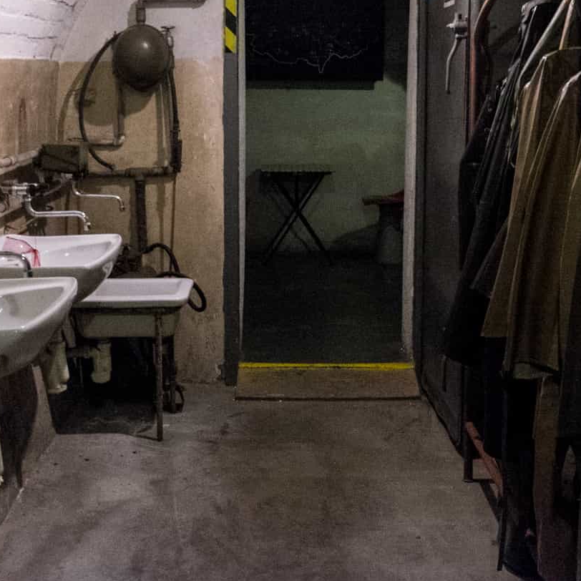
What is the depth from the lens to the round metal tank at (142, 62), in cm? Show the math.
Opposite edges: (143, 23), (143, 93)
Real size parallel to the image plane ≈ 34.1 cm
Size in pixels = 93 - 23 = 70 px
Focal length ≈ 880 px
Distance from the camera = focal length × real size / size in pixels = 880 × 34.1 / 70 = 428.7 cm
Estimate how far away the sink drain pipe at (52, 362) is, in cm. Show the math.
Opposite edges: (57, 330), (63, 392)
Real size parallel to the image plane ≈ 24.7 cm
Size in pixels = √((63 - 57)² + (392 - 330)²) = 62 px
Distance from the camera = focal length × real size / size in pixels = 880 × 24.7 / 62 = 350.6 cm
